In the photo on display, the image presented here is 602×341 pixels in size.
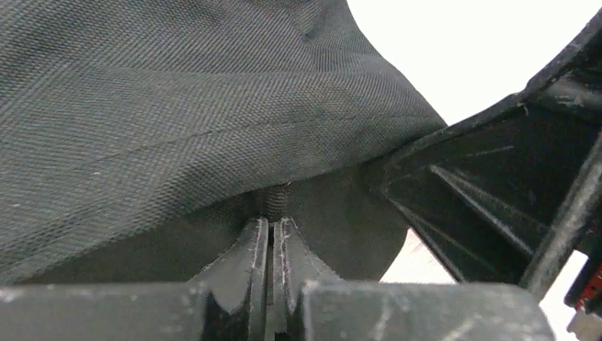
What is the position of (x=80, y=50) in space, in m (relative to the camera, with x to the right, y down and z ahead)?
(-0.067, -0.036, 0.116)

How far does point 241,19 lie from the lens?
0.472 feet

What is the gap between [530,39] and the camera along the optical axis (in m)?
0.404

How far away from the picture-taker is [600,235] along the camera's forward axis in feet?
0.359

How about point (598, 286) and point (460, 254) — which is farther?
point (460, 254)

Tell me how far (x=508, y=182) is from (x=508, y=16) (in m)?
0.362

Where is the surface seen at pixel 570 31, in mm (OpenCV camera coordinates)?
(245, -127, 378)

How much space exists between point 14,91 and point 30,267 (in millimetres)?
49

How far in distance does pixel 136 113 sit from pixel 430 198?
10.2cm

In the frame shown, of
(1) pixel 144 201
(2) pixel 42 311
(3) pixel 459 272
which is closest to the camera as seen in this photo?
(2) pixel 42 311

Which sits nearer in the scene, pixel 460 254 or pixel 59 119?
pixel 59 119

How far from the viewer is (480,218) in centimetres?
12.6

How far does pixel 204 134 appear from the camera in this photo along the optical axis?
0.115m

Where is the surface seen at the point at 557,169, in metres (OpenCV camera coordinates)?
(0.066, 0.000, 0.106)

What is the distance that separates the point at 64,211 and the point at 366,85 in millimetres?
110

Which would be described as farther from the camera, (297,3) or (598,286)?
(297,3)

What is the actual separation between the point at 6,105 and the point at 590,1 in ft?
1.433

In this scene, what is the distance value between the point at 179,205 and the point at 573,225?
0.321 ft

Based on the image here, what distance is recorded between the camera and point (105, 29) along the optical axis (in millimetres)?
119

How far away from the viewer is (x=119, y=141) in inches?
4.25

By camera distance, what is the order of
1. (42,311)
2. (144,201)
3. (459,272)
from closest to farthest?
(42,311)
(144,201)
(459,272)

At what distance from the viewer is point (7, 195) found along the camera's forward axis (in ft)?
0.317

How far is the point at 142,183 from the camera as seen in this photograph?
105 millimetres
